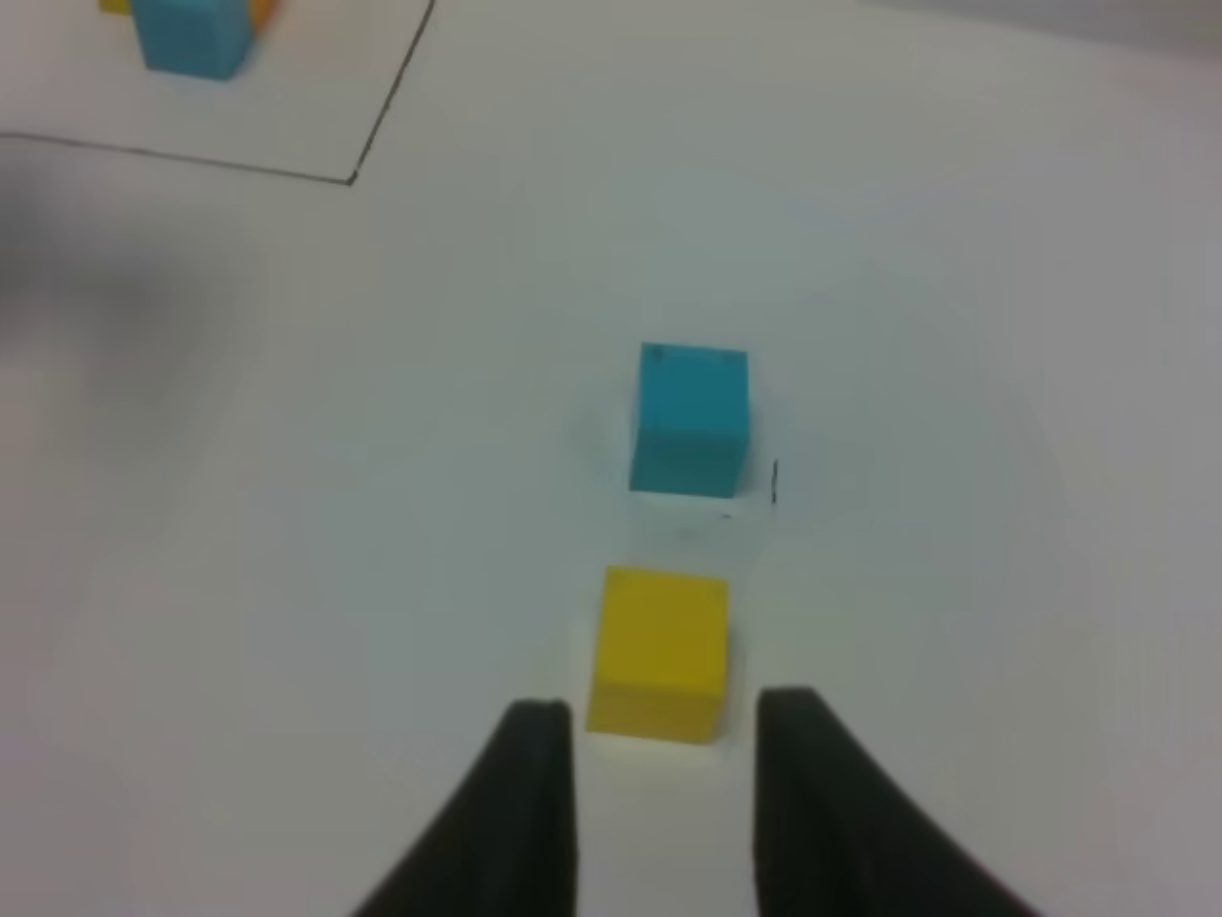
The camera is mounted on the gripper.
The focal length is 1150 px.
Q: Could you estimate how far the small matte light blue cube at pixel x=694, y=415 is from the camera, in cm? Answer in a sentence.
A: The small matte light blue cube at pixel x=694, y=415 appears at a camera distance of 41 centimetres.
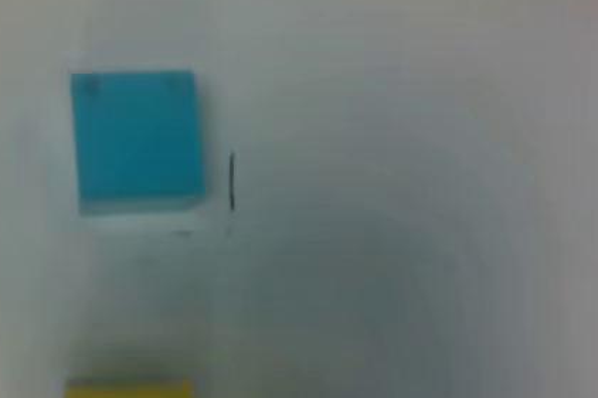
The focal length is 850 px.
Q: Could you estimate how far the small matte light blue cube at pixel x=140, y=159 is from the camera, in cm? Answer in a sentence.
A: The small matte light blue cube at pixel x=140, y=159 appears at a camera distance of 27 centimetres.
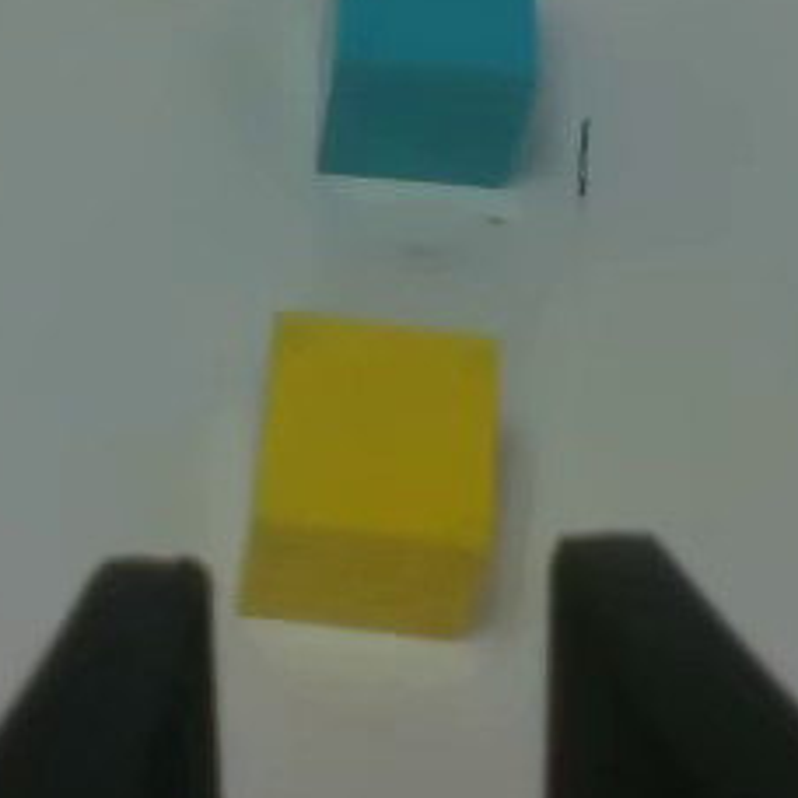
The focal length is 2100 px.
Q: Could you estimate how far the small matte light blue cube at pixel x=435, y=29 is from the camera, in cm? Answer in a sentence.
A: The small matte light blue cube at pixel x=435, y=29 appears at a camera distance of 41 centimetres.
